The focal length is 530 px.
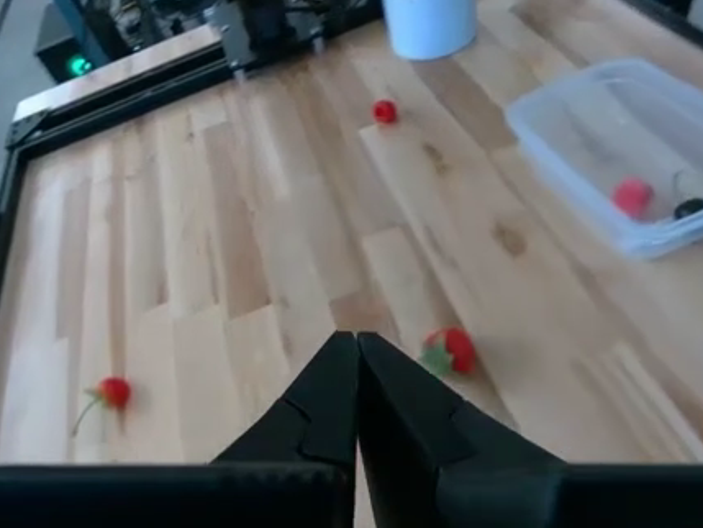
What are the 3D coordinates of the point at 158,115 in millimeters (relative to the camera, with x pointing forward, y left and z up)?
(669, 250, 191)

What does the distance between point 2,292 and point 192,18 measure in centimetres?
213.4

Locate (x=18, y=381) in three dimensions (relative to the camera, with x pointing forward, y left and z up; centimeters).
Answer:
(44.7, 29.5, -10.4)

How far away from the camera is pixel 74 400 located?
0.420m

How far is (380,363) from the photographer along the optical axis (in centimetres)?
8.9

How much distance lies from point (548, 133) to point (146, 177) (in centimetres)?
42.4

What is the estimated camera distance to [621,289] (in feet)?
1.247

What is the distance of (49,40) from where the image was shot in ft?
6.111

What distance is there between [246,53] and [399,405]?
678 mm

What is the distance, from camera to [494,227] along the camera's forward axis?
43.9 cm

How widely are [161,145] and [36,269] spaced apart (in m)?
0.203

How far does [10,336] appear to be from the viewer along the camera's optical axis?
0.482 m

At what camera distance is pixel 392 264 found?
438 mm

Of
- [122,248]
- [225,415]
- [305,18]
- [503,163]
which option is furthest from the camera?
[305,18]

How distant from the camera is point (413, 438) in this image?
2.61 inches

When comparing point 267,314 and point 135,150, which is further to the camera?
point 135,150

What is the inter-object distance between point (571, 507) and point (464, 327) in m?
0.358

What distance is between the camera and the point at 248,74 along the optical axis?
0.676 meters

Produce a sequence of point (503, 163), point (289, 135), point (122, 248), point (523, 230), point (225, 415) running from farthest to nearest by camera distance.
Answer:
point (289, 135) → point (122, 248) → point (503, 163) → point (523, 230) → point (225, 415)

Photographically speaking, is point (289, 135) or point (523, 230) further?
point (289, 135)

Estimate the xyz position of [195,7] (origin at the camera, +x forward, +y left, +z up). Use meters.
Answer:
(2.295, 0.688, 1.131)

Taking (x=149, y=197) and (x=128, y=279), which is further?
(x=149, y=197)

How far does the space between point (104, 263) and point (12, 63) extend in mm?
3369
